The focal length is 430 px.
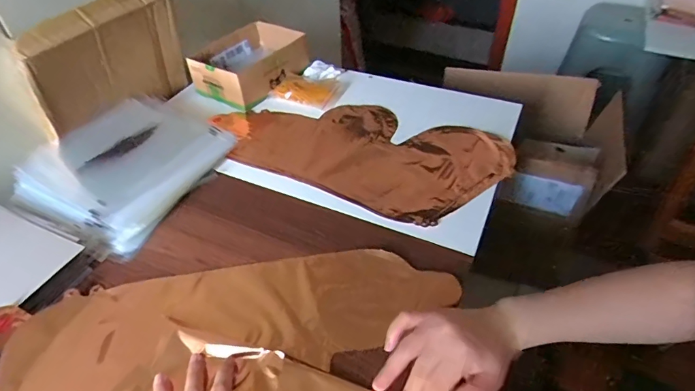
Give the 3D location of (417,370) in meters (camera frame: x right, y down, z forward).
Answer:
(0.060, 0.151, 0.377)

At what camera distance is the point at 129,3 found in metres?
0.611

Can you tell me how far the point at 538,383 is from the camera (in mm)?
573

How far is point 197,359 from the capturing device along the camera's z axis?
1.333ft

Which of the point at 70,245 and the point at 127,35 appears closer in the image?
the point at 70,245

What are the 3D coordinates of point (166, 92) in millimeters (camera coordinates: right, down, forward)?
(-329, -187, 757)

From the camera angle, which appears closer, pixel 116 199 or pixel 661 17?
pixel 116 199

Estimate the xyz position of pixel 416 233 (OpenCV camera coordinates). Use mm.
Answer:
(84, 46, 528)

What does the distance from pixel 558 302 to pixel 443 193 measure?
0.212 meters

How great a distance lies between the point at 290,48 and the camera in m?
0.778

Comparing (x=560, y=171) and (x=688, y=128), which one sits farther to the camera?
(x=688, y=128)

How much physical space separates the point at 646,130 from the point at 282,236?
2.677 ft

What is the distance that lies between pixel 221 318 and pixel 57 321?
6.72 inches

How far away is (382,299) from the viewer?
0.461 m

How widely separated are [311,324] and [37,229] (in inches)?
13.91

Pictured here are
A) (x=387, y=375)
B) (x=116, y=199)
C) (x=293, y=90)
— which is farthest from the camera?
(x=293, y=90)

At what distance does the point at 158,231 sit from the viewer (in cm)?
52.5

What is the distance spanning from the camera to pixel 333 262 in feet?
1.606

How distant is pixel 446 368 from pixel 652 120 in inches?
31.73

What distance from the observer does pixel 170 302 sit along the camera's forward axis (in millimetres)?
456

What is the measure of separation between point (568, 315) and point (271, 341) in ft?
0.923

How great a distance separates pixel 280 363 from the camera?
40.5 cm

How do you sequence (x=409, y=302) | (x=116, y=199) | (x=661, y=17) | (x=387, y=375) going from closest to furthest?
(x=387, y=375), (x=409, y=302), (x=116, y=199), (x=661, y=17)
